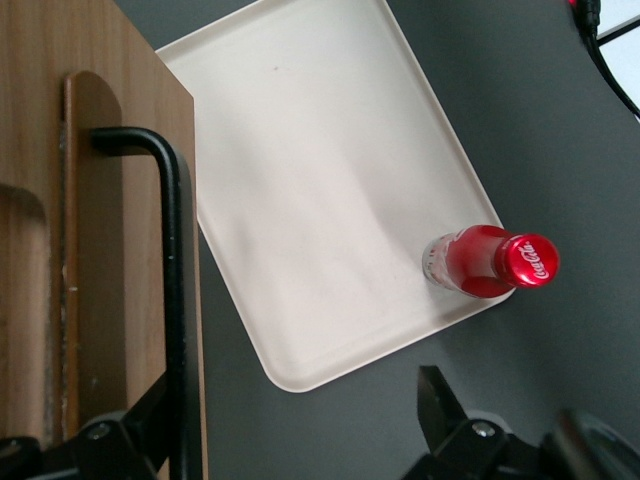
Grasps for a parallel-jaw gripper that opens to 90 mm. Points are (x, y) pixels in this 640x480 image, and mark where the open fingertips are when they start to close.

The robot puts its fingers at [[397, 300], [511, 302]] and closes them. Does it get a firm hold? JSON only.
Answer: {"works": false, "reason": "finger_hits_object"}

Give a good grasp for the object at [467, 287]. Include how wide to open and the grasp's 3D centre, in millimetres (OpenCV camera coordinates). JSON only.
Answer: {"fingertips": [[478, 307], [525, 206]], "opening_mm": 67, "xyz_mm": [106, 10, 230]}

